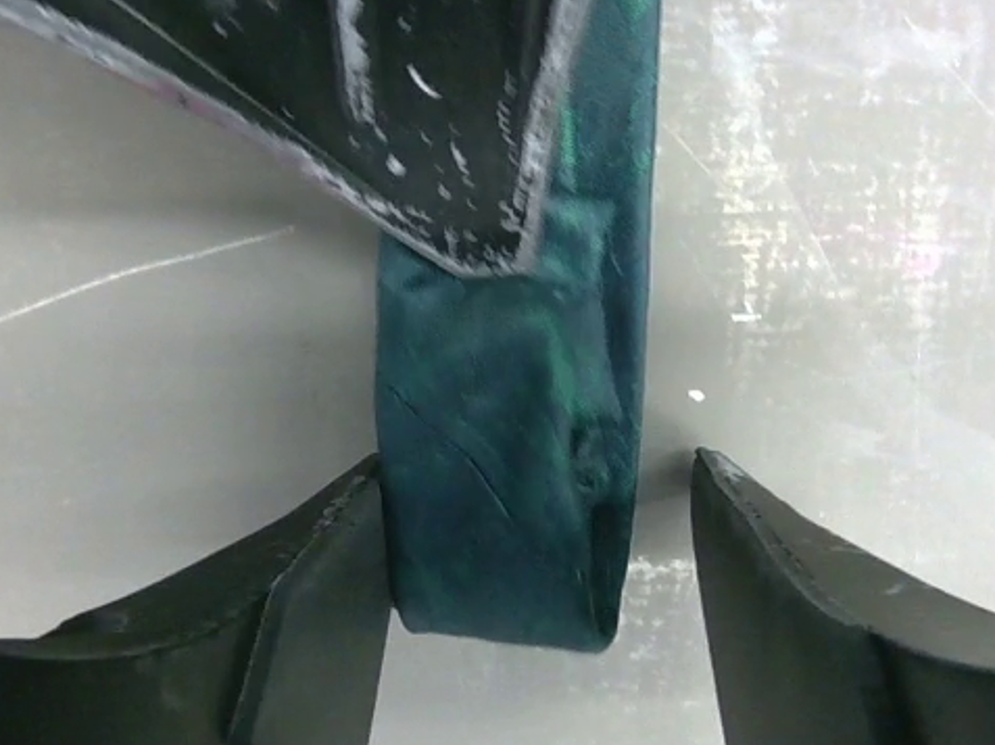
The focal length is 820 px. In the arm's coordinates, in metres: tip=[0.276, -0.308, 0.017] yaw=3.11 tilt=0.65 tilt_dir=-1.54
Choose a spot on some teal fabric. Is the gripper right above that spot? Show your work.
Teal fabric: pixel (512, 376)
Going straight down, the gripper lands at: (543, 473)
Gap right in the picture ≈ -0.004 m
Gap up in the picture ≈ 0.023 m
Picture right, in the arm's axes = (cos(yaw), sin(yaw)) = (cos(3.11), sin(3.11)) = (-1.000, 0.032)
Picture up, in the arm's axes = (-sin(yaw), cos(yaw)) = (-0.032, -1.000)
Move = gap right · picture right + gap up · picture up = -0.004 · (-1.000, 0.032) + 0.023 · (-0.032, -1.000) = (0.003, -0.023) m
New position = tip + move = (0.276, -0.308) + (0.003, -0.023) = (0.279, -0.331) m
Distance to move = √(0.003² + (-0.023)²) = 0.023 m
Lined up (within 0.02 m)? 0.023 ≥ 0.02, so no
